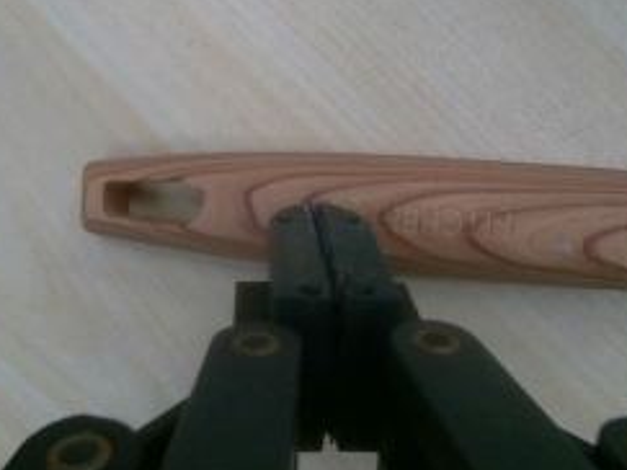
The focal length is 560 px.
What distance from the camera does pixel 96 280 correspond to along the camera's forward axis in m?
0.130

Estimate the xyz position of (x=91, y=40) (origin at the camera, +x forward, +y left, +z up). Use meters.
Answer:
(0.126, 0.053, 0.046)

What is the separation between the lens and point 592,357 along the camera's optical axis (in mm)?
124

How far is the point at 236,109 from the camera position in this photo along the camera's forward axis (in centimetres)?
12.5

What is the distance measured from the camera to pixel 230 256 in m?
0.118

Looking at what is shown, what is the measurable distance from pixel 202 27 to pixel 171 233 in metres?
0.048

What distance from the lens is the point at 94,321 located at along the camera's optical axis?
131mm

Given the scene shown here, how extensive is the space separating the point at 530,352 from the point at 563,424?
17 mm

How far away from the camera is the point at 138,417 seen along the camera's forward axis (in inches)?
5.17

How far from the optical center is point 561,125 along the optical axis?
12.1cm

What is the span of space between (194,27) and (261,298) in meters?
0.072

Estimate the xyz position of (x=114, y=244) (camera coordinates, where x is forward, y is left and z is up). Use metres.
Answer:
(0.129, 0.047, -0.002)

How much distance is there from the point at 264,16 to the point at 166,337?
77mm

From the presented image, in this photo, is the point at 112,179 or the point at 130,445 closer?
the point at 130,445

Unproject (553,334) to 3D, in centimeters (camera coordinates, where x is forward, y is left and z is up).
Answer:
(12.4, -5.0, -2.1)

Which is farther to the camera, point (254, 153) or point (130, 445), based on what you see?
point (254, 153)

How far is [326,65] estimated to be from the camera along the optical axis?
12.3 cm

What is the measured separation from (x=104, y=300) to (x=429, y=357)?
0.088m

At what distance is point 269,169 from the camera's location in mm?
105

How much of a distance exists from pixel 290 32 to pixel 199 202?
0.043m
